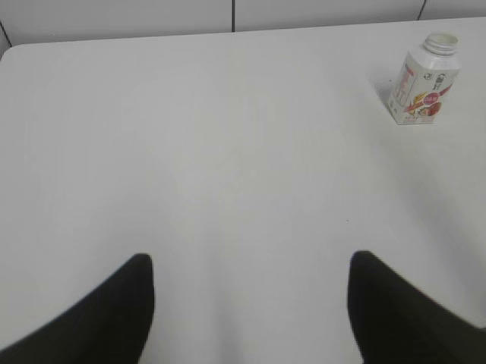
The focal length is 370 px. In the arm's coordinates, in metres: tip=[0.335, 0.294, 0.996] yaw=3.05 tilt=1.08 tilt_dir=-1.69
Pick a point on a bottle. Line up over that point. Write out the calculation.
Bottle: at (430, 68)
Where the gripper would land: below the picture
Error right in the picture ≈ 0.191 m
Error up in the picture ≈ 0.281 m
Picture right, in the arm's axes = (cos(yaw), sin(yaw)) = (cos(3.05), sin(3.05)) = (-0.996, 0.091)
Picture up, in the arm's axes = (-sin(yaw), cos(yaw)) = (-0.091, -0.996)
Move = error right × picture right + error up × picture up = 0.191 × (-0.996, 0.091) + 0.281 × (-0.091, -0.996) = (-0.216, -0.262) m
Target = tip + move = (0.335, 0.294) + (-0.216, -0.262) = (0.119, 0.032) m
Distance to move = √((-0.216)² + (-0.262)²) = 0.340 m
Lined up before the move (within 0.02 m)? 0.340 ≥ 0.02, so no
